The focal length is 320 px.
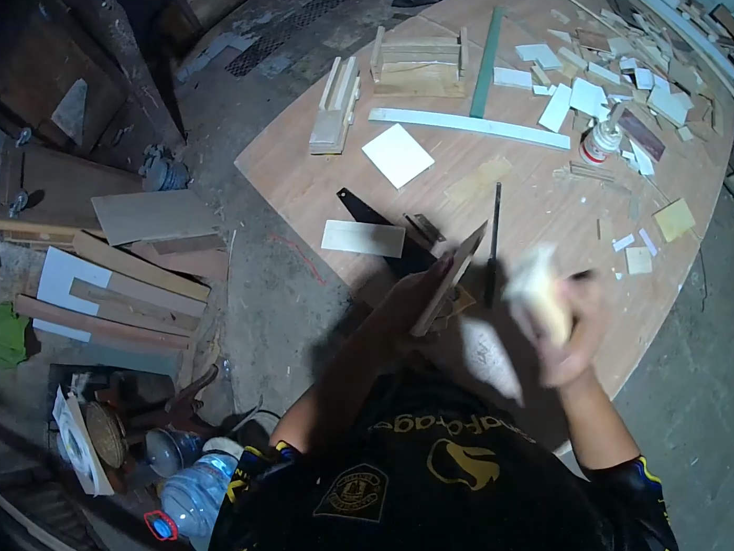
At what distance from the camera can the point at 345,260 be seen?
0.76 meters

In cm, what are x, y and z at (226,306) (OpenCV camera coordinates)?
(-77.4, 16.7, 164.4)

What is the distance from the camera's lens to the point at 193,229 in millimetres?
1666

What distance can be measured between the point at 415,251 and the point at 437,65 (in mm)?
571

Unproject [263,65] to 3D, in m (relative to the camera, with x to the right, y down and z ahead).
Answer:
(-0.828, -1.478, 1.893)

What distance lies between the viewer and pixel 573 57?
71.3 centimetres

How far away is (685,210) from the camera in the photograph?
1.949 ft

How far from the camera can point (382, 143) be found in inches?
30.33

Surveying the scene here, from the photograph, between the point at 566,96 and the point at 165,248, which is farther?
the point at 165,248

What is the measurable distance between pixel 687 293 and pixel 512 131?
1649 millimetres

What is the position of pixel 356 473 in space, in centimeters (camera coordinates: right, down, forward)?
(-1.7, 17.3, 24.7)

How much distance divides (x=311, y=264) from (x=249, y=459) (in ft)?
4.28

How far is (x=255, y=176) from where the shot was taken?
0.86 metres

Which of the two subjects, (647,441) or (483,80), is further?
(647,441)

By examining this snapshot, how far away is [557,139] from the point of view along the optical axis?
690 millimetres

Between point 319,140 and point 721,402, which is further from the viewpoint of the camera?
point 721,402

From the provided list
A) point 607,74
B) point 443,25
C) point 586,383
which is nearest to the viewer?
point 586,383

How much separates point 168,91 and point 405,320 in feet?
9.26

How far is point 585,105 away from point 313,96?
0.82m

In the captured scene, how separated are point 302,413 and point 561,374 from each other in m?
0.30

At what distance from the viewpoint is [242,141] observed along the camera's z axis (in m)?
1.84

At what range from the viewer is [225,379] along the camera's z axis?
1.58 meters

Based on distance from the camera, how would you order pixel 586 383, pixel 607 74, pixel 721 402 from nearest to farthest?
pixel 586 383, pixel 607 74, pixel 721 402
